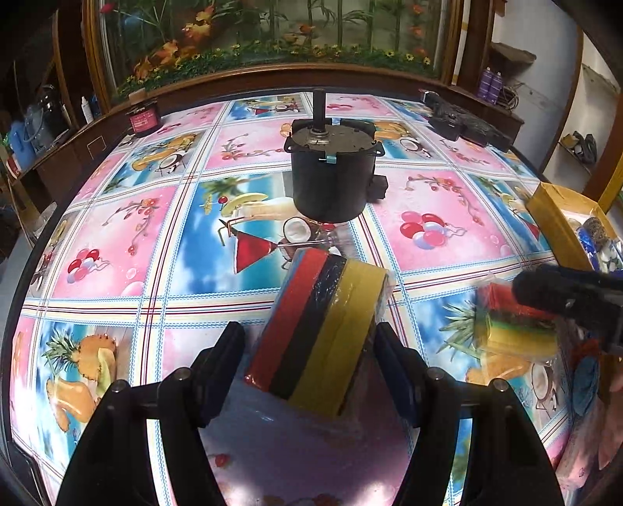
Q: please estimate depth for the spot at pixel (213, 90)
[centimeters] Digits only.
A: 80.7
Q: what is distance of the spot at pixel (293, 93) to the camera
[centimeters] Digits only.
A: 39.0
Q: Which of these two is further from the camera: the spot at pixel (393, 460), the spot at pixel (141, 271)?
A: spot at pixel (141, 271)
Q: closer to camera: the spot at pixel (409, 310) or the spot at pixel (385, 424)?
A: spot at pixel (385, 424)
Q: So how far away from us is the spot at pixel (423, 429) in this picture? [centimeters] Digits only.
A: 5.0
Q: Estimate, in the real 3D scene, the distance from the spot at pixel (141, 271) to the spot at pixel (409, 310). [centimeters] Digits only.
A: 18.2
